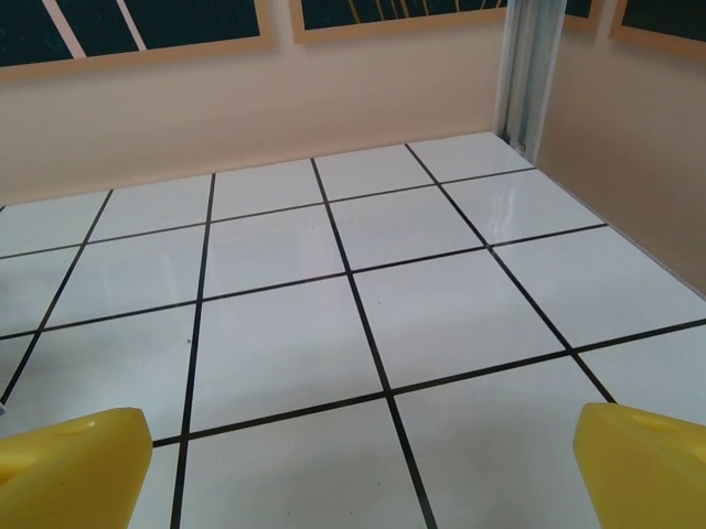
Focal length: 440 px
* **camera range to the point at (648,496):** 7.2 cm
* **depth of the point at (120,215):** 38.2 cm
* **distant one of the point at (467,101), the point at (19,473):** The point at (467,101)
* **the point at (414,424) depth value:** 20.2 cm
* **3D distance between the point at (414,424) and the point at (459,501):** 3.8 cm
